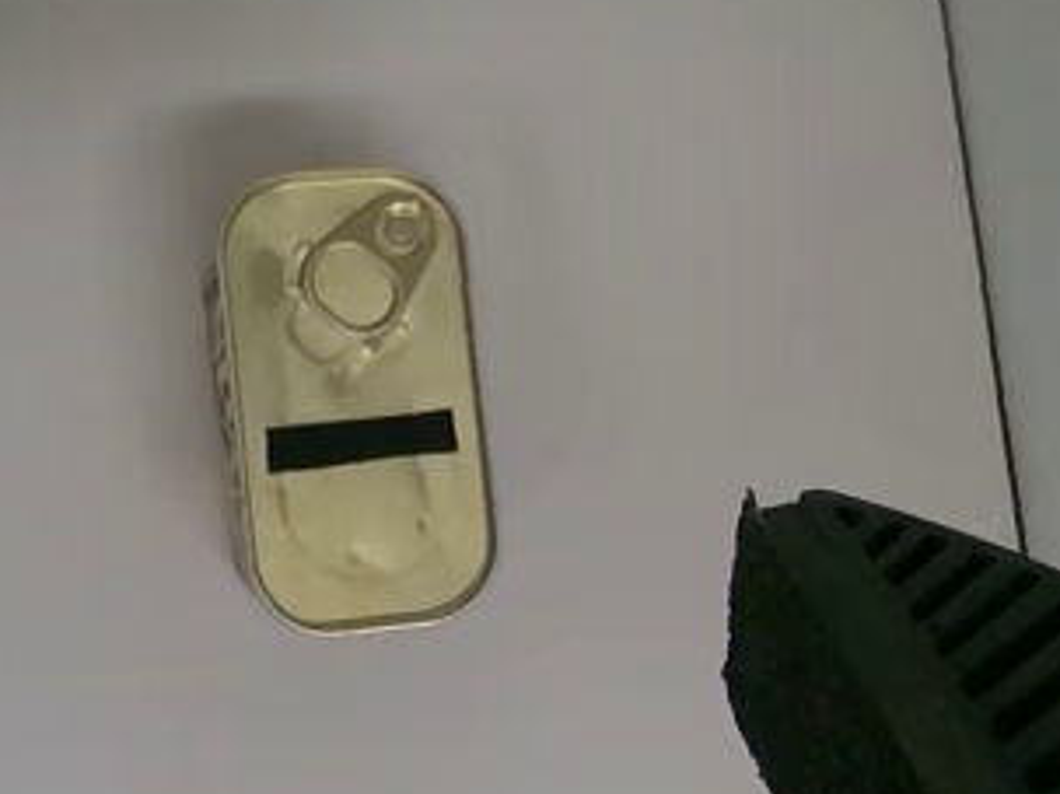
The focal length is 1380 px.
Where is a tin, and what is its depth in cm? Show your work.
Pixel: (358, 400)
Endpoints: (323, 169), (374, 628)
Apparent size = sqrt((374 - 323)^2 + (628 - 169)^2) = 462 px
Physical size ≈ 10.1 cm
Depth = focal length * physical size / apparent size = 1380 * 10.1 / 462 = 30.2 cm
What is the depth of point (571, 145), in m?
0.364
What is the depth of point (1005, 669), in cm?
9.0
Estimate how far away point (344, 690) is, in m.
0.346
